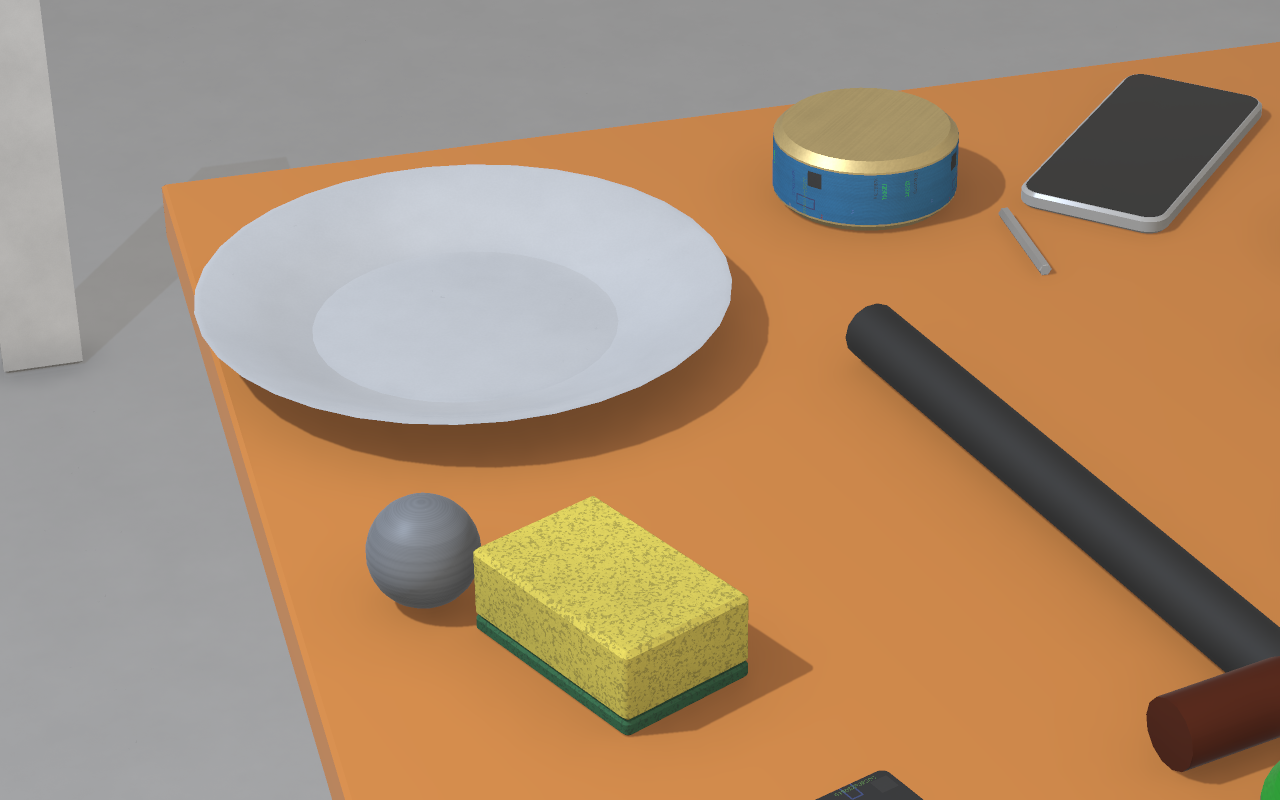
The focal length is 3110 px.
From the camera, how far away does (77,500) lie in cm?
256.6

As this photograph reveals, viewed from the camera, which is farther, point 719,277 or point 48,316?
point 48,316

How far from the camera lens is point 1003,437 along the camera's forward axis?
1210 mm

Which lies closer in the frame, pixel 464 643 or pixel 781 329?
pixel 464 643

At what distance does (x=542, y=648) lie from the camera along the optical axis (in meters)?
1.110

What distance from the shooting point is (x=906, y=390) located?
4.141ft

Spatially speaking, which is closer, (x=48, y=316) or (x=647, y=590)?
(x=647, y=590)

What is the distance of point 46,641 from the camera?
2.394 metres

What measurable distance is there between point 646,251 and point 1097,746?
14.77 inches

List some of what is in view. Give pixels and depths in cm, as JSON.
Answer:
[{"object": "can", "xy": [865, 158], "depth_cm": 139.3}, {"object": "plate", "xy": [462, 294], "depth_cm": 135.3}]

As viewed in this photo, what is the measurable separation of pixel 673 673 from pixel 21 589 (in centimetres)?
145.7

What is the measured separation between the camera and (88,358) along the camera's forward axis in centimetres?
276.6

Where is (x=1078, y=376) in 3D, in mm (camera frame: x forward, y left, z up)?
(1295, -183, 10)

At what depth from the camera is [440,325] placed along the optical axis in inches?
52.37

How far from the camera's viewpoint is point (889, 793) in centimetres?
105.6

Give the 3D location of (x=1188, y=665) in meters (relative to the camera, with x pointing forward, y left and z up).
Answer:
(1.119, -0.197, -0.096)

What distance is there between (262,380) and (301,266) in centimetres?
11.8

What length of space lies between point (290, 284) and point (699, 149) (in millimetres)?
233
